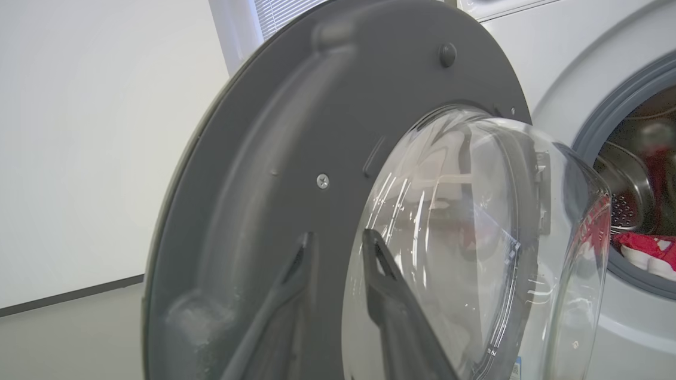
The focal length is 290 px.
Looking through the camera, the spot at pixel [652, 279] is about 35.1 cm away.
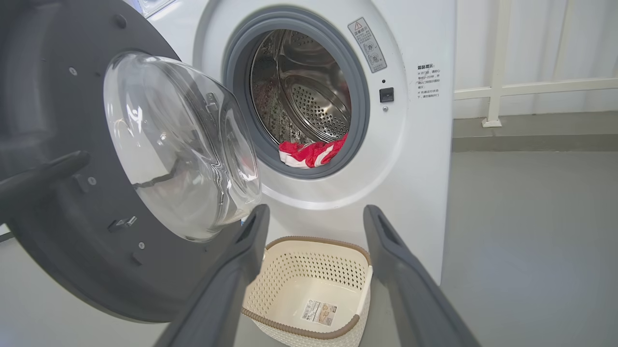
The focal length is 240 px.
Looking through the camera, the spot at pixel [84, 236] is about 16.8 cm away.
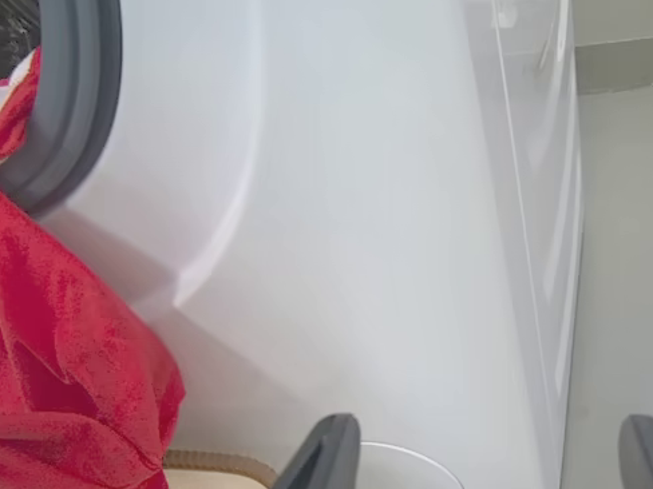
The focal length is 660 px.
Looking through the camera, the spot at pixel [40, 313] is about 32.3 cm away.
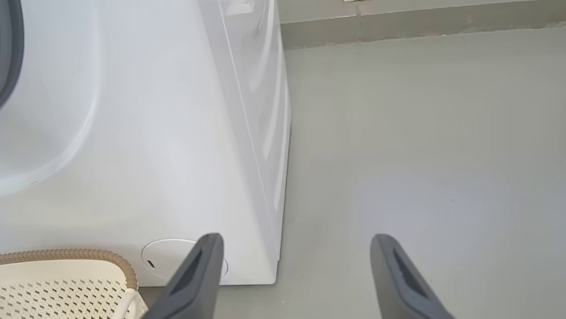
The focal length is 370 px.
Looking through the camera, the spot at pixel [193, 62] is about 25.1 cm away.
